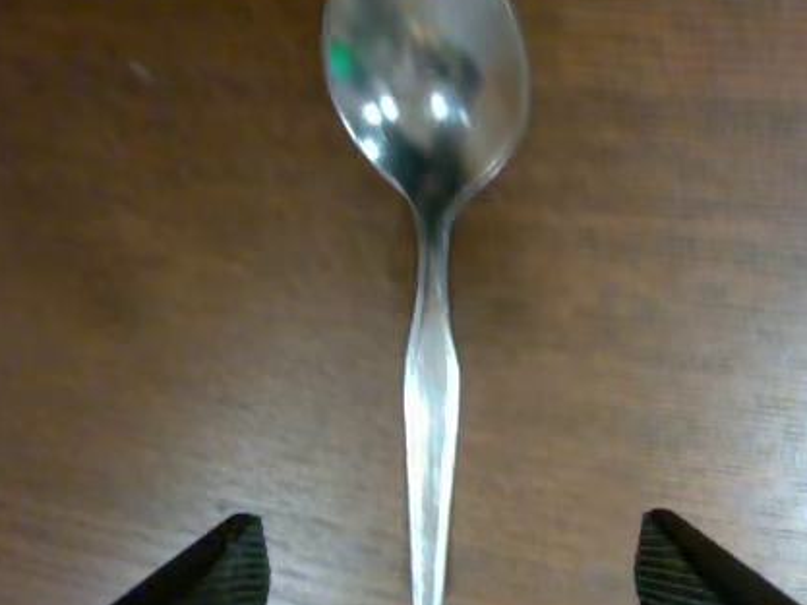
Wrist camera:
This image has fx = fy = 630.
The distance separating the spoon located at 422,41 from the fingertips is 7.3 centimetres.
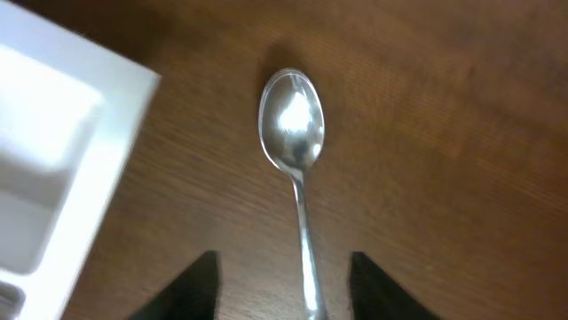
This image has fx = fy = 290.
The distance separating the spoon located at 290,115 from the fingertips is 11.3 centimetres.
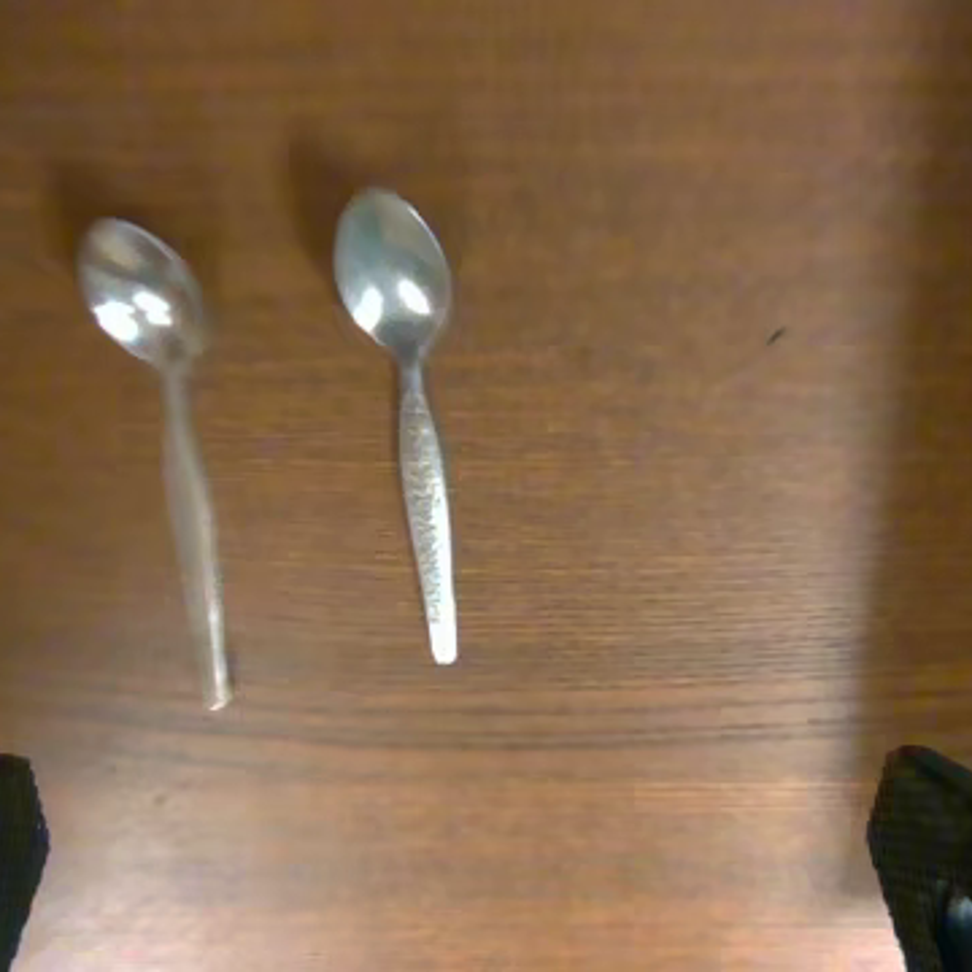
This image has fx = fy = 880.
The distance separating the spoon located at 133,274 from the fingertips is 16.6 centimetres.
